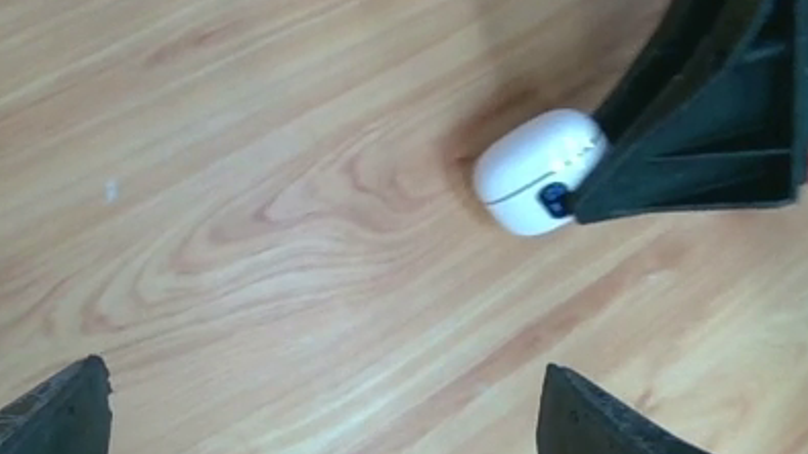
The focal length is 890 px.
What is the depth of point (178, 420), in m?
0.33
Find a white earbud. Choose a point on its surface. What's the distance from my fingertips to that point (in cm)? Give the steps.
Where the fingertips would meet: at (322, 384), depth ~ 14.9 cm
White earbud: at (534, 168), depth ~ 34.1 cm
Ahead = object depth - fingertip depth = 34.1 - 14.9 = 19.2 cm
Right of the fingertips ~ 8.0 cm
Down from the fingertips ~ -6.0 cm
Distance = sqrt(ahead**2 + right**2 + down**2) = sqrt(19.2**2 + 8.0**2 + (-6.0)**2) = 21.6 cm
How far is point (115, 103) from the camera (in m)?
0.31
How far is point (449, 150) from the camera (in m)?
0.36
